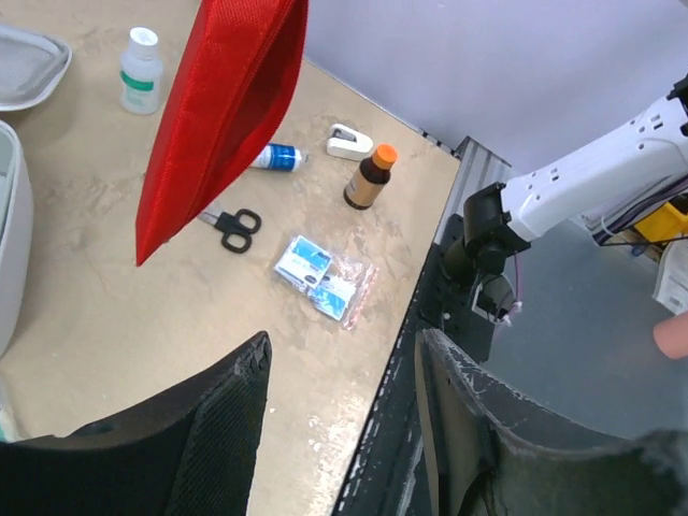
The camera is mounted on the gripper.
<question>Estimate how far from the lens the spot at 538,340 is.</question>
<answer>25.4 in</answer>
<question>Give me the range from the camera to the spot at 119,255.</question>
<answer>19.6 in</answer>
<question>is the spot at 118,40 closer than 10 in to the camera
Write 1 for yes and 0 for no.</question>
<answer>0</answer>
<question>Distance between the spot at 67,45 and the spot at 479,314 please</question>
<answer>24.5 in</answer>
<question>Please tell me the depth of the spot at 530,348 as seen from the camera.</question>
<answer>24.9 in</answer>
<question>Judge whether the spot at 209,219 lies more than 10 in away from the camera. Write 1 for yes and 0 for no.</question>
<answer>1</answer>
